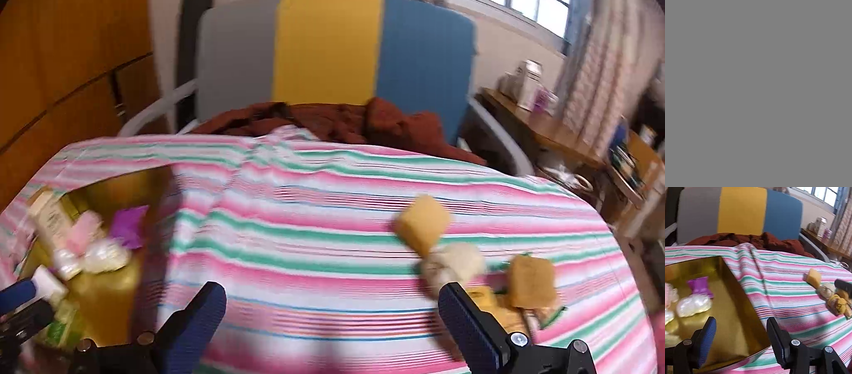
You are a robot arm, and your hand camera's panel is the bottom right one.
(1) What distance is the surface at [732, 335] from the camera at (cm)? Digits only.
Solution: 21.1
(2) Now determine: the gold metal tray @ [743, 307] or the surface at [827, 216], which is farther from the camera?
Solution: surface at [827, 216]
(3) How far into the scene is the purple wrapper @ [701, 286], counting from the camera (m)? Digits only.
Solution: 0.253
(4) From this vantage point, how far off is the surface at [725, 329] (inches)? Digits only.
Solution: 8.6
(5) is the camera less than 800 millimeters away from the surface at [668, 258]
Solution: Yes.
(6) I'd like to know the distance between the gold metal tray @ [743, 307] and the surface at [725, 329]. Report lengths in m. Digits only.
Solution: 0.061
